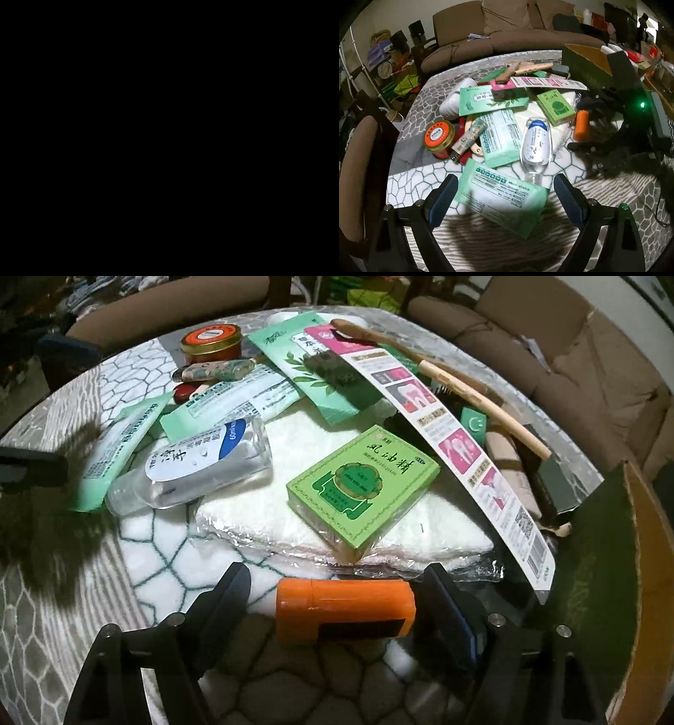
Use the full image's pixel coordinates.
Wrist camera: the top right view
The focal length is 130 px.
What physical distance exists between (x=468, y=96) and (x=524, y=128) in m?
0.12

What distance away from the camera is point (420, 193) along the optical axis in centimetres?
17.3

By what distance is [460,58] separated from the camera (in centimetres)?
78.6

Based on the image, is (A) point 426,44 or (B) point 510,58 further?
(A) point 426,44

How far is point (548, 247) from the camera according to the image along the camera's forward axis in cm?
11.4

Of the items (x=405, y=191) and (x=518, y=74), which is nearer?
(x=405, y=191)

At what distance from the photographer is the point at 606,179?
5.93 inches

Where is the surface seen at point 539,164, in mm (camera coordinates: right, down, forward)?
(41, 31, 159)

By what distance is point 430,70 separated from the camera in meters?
0.80

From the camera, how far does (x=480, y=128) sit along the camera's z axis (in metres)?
0.20

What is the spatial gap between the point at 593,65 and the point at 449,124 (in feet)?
1.04

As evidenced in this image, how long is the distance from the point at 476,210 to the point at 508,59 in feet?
1.64

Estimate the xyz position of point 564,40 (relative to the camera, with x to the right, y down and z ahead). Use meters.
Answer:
(0.505, -0.870, 0.784)

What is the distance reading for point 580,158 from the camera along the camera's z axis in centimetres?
17.9

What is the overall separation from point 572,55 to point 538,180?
13.00 inches

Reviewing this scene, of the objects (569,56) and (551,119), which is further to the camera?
(569,56)

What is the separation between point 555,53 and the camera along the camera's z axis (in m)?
0.45
